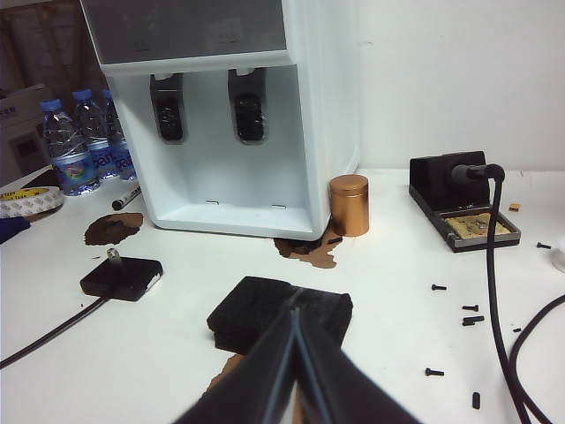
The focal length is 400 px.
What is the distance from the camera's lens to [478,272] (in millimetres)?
404

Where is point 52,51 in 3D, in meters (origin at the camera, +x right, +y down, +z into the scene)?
(-0.979, -0.664, 1.678)

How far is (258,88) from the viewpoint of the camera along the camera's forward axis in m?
0.414

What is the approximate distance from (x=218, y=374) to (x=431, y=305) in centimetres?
19.9

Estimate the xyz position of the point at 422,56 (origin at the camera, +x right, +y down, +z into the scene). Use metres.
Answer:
(0.189, -0.217, 0.564)

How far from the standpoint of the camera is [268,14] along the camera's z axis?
357 mm

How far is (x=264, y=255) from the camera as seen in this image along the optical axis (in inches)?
18.52

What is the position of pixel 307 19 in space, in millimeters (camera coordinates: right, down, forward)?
(19, -176, 371)

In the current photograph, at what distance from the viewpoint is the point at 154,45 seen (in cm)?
40.9

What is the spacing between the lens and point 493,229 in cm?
32.2

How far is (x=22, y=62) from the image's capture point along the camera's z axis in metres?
1.799

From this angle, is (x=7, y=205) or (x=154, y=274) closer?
(x=154, y=274)

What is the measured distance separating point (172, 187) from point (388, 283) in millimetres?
319

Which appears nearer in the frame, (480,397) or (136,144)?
(480,397)

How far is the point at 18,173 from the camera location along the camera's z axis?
1648mm

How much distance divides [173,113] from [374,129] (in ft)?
1.043

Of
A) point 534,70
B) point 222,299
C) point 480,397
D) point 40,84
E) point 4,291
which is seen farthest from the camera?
point 40,84

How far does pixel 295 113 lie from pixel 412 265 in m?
0.209

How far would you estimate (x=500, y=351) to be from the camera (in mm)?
290

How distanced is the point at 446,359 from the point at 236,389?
30.1 centimetres

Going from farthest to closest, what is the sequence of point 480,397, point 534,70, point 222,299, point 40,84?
point 40,84, point 534,70, point 222,299, point 480,397

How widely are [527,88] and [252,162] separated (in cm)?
38.4

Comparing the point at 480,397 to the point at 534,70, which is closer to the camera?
the point at 480,397
